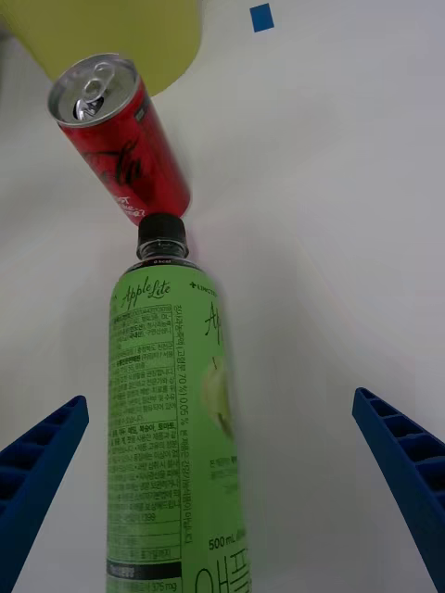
Quick one: the surface at (372,147) or the plastic bottle at (171,417), which is farther out from the camera?
surface at (372,147)

I want to know how far the light green bin at (121,33) is from the camera. In cm, please. Leave out the unit.
27.8

depth from camera for the red can at (121,139)
In cm, please. Leave out the unit.
19.5

Please report the distance between the lens and the surface at (260,187). In cm, please. Leave out the unit.
27.3

How far is the light green bin at (121,33) to the red can at (121,139) (cm)? Leave out the unit.
14.7

How far away does the surface at (240,114) sit from the point where this was shot (cm)? Leave out the unit.
30.5

Length of the straight line joining the surface at (240,114) and the plastic bottle at (171,417) (cm)? Leave out the unit.
25.5

Need depth of the surface at (311,563) from the camera. In cm, please. Leave out the unit.
18.2

